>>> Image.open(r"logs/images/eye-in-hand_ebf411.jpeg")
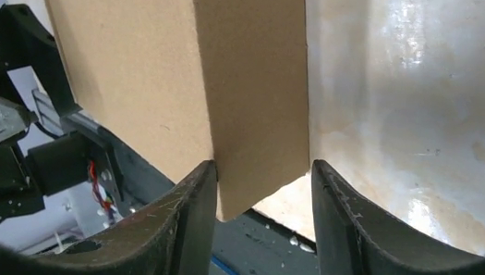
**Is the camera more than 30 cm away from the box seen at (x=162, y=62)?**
No.

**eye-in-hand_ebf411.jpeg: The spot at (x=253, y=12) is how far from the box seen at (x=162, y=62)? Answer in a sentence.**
distance from the box seen at (x=162, y=62) to the spot at (x=253, y=12) is roughly 4.3 cm

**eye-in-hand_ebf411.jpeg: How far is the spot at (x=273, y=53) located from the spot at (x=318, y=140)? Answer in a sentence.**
The spot at (x=318, y=140) lies at a distance from the spot at (x=273, y=53) of about 4.8 cm.

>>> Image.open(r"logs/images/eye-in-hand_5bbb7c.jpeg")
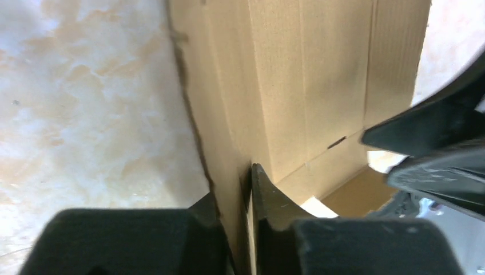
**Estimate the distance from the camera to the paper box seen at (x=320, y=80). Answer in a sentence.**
The paper box seen at (x=320, y=80) sits 24.6 cm from the camera.

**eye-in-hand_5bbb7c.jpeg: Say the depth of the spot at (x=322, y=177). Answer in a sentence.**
The camera sees the spot at (x=322, y=177) at a depth of 28.2 cm.

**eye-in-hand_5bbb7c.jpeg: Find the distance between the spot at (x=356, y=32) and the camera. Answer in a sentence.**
Looking through the camera, the spot at (x=356, y=32) is about 25.1 cm away.

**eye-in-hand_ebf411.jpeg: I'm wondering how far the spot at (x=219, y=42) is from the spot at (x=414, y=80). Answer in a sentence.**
The straight-line distance between the spot at (x=414, y=80) and the spot at (x=219, y=42) is 6.6 cm.

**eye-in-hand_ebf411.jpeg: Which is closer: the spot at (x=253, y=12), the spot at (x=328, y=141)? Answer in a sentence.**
In the comparison between the spot at (x=253, y=12) and the spot at (x=328, y=141), the closer to the camera is the spot at (x=253, y=12).

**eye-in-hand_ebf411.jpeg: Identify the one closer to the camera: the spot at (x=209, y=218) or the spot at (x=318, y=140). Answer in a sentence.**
Comparing how far the spot at (x=209, y=218) and the spot at (x=318, y=140) are from the camera, the nearer is the spot at (x=209, y=218).

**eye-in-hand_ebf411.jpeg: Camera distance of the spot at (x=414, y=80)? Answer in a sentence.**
Relative to the camera, the spot at (x=414, y=80) sits at a depth of 12.7 cm.

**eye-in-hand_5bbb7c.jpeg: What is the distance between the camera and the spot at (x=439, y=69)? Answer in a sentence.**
The spot at (x=439, y=69) appears at a camera distance of 38.1 cm.

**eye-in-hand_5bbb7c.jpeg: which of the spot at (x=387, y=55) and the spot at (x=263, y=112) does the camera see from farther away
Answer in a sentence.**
As for the spot at (x=387, y=55) and the spot at (x=263, y=112), the farther away is the spot at (x=387, y=55).

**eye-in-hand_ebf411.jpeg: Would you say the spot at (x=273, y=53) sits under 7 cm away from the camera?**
No.

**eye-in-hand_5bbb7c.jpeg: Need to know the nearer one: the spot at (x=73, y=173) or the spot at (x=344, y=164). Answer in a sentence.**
Looking at the spot at (x=73, y=173) and the spot at (x=344, y=164), what sits nearer the lens is the spot at (x=73, y=173).

